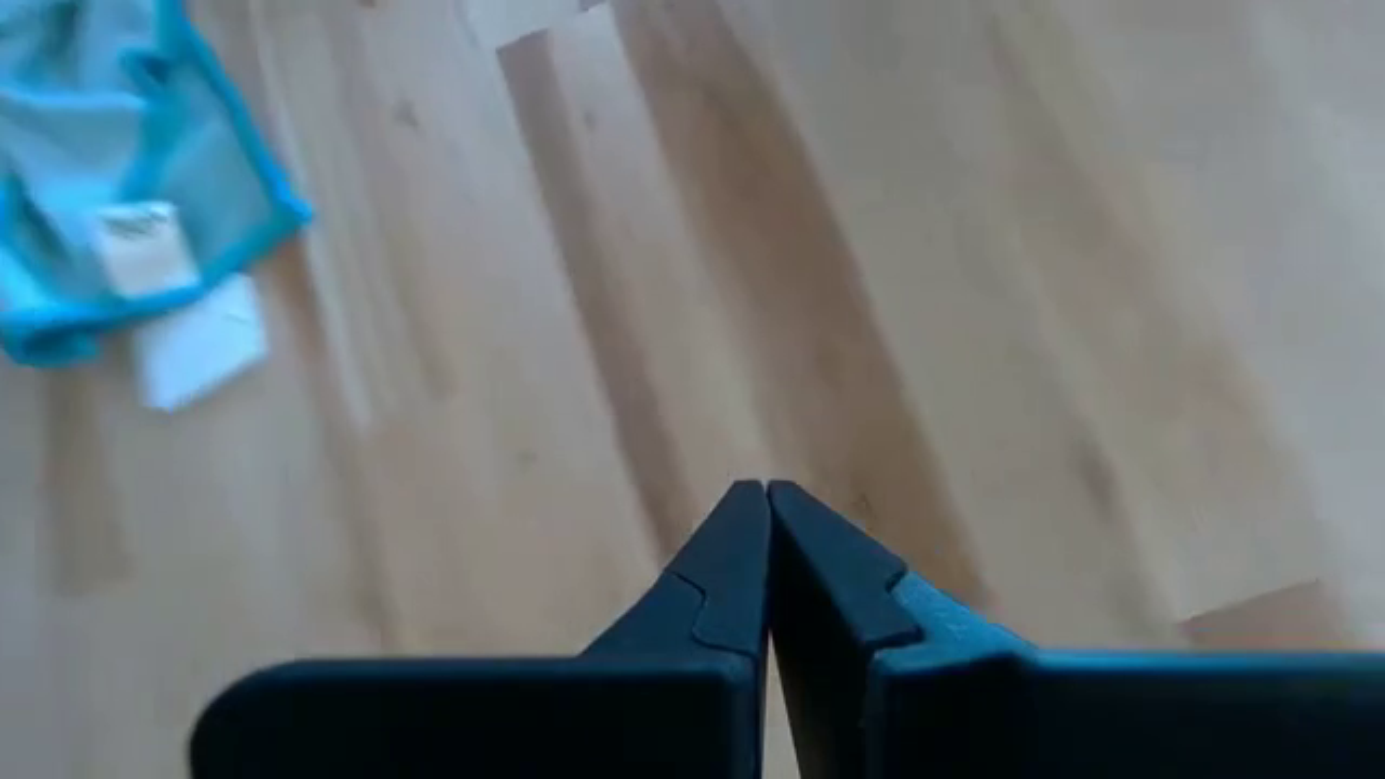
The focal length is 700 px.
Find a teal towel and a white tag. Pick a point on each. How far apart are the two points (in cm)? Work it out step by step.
Teal towel: at (126, 130), depth ≈ 25.0 cm
White tag: at (141, 245), depth ≈ 24.9 cm
Gap in the image plane ≈ 4.2 cm
Depth gap = 25.0 − 24.9 = 0.1 cm
Distance = √(gap in the image plane² + depth gap²) = √(4.2² + 0.1²) = 4.2 cm
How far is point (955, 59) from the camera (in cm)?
22.0
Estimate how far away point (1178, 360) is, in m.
0.20
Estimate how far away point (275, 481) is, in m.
0.24
